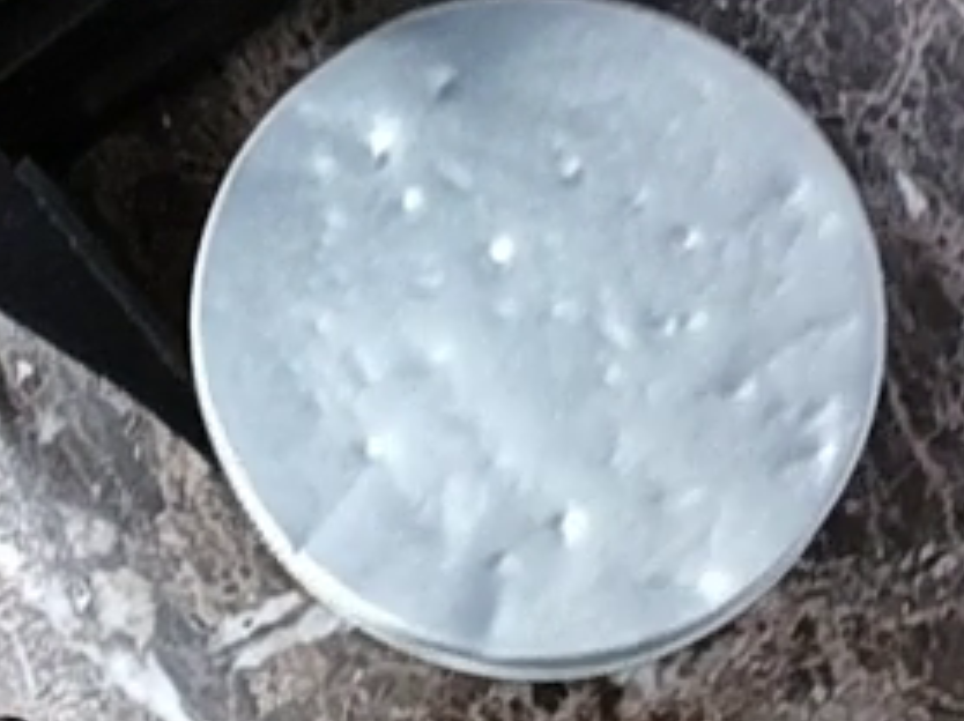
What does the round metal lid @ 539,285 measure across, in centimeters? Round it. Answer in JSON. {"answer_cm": 8}
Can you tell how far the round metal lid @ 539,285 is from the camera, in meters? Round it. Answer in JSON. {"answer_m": 0.14}
